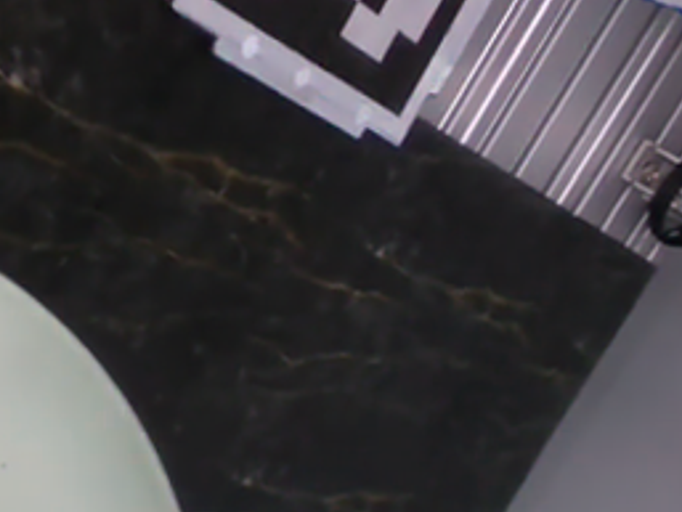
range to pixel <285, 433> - 68.1 cm
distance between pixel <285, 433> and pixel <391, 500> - 14.6 cm
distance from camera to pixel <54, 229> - 50.0 cm
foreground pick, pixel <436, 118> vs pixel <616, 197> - Pixel <436, 118>
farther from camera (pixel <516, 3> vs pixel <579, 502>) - Pixel <579, 502>
